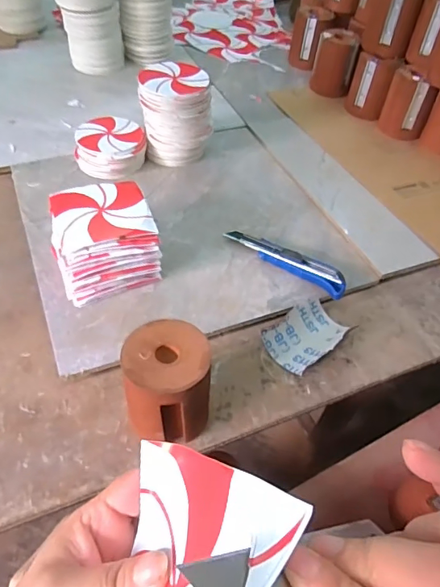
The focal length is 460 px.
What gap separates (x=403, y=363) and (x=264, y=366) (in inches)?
6.23

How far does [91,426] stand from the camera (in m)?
0.455

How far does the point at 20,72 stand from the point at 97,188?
50.7 cm

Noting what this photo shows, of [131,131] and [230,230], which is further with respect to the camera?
[131,131]

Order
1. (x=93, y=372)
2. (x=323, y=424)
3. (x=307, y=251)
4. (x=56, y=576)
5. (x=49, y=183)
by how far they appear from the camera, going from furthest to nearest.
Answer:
1. (x=323, y=424)
2. (x=49, y=183)
3. (x=307, y=251)
4. (x=93, y=372)
5. (x=56, y=576)

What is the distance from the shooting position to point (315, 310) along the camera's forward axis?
0.554 metres

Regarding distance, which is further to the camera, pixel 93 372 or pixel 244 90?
pixel 244 90

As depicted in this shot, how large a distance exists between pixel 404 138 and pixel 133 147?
475mm

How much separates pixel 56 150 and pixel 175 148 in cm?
20.4

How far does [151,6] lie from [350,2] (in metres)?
0.393

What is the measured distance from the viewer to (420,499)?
21.32 inches

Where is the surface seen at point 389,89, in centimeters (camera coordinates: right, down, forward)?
(29.5, -35.3, 79.8)

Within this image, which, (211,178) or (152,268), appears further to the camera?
(211,178)

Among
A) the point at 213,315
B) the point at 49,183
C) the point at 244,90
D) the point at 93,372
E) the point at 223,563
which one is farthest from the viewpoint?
the point at 244,90

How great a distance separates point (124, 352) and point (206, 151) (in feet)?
1.507

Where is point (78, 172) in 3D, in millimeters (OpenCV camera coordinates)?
(-216, -185, 701)

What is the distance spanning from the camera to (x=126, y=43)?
2.954 ft

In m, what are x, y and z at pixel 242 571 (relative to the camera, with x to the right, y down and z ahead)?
(0.007, 0.085, 0.141)

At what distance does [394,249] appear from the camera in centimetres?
62.3

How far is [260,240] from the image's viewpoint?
60.4cm

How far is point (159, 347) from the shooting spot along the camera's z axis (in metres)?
0.402

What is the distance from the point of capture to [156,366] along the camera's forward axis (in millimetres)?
387

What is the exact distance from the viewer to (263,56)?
995 mm
